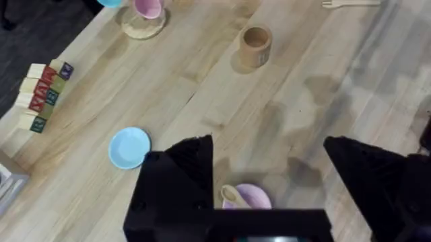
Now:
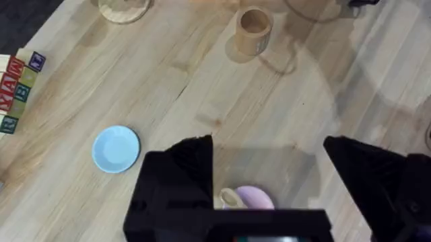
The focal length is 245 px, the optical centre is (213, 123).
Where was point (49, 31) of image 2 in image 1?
[78, 46]
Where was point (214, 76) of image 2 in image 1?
[219, 85]
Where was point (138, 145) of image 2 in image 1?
[149, 145]
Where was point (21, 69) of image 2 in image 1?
[53, 77]
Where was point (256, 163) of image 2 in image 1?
[255, 163]
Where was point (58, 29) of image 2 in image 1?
[85, 44]
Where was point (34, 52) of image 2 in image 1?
[65, 63]
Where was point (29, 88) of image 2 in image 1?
[57, 93]
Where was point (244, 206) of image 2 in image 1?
[243, 201]
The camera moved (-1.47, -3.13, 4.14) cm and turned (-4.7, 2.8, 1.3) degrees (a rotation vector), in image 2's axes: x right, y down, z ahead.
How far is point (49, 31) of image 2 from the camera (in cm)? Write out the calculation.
Match in image 1: (78, 46)
Lens distortion: small
Without the rotation = (78, 46) rotated by (4.7, -2.8, -1.3) degrees = (55, 24)
Shift in y = 24 - 31 = -7 px, too small to triangulate
Depth by eye: about 47.3 cm
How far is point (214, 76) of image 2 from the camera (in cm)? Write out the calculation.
Match in image 1: (219, 85)
Lens distortion: small
Without the rotation = (219, 85) rotated by (4.7, -2.8, -1.3) degrees = (206, 64)
Shift in y = 64 - 76 = -12 px
Pixels from centre = 64 - 123 = -59 px
Depth = (focal length * move down - pixels from centre * move ahead) / shift = (245 * (-3.13) - (-59) * 4.14) / (-12) = (-766.85 - (-244.26)) / (-12) = -522.59 / (-12) = 43.5 cm
